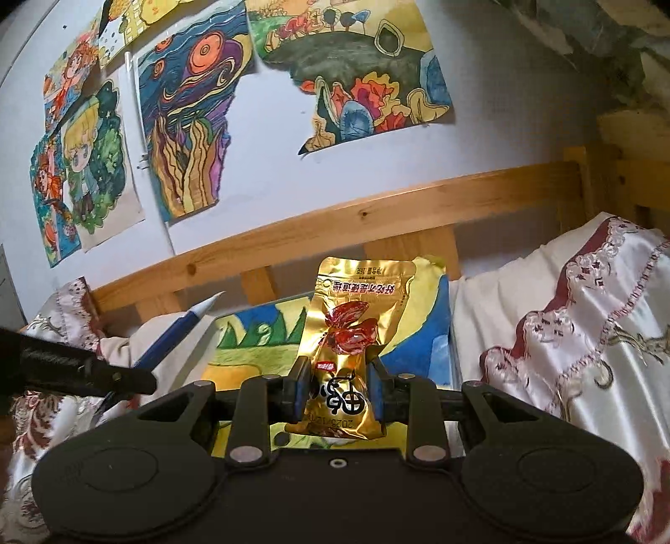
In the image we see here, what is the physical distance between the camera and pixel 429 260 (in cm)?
34.3

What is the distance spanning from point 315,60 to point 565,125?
390 mm

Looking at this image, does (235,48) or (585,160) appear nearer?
(585,160)

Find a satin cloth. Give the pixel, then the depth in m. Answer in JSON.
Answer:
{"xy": [586, 335], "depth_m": 0.177}

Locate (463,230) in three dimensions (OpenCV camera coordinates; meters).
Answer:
(0.159, -0.075, 0.372)

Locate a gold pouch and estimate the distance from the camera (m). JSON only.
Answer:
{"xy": [356, 331], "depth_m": 0.142}

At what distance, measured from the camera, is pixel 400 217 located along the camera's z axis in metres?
0.37

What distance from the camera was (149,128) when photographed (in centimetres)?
44.7

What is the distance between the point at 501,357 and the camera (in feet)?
0.72

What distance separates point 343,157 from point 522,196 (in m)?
0.25

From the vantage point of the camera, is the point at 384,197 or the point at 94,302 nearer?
the point at 384,197

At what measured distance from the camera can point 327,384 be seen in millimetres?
129

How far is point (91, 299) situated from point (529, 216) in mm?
810

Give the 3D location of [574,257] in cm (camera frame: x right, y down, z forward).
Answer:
(20.9, -2.8, 22.0)

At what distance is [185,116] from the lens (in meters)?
0.43

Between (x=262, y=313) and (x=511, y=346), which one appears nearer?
(x=511, y=346)

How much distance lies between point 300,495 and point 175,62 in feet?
2.09

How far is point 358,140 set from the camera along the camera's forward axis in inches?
16.25

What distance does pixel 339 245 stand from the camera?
15.72 inches
